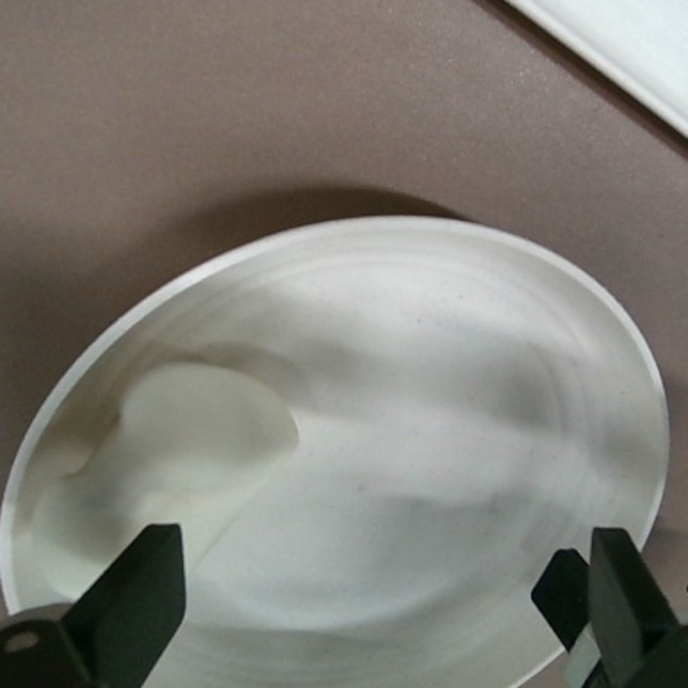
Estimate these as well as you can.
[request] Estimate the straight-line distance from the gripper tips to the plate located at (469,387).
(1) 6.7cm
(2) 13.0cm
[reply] 1
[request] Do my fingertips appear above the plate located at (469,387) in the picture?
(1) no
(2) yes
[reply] 1
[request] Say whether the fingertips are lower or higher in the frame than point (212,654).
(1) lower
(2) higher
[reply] 2
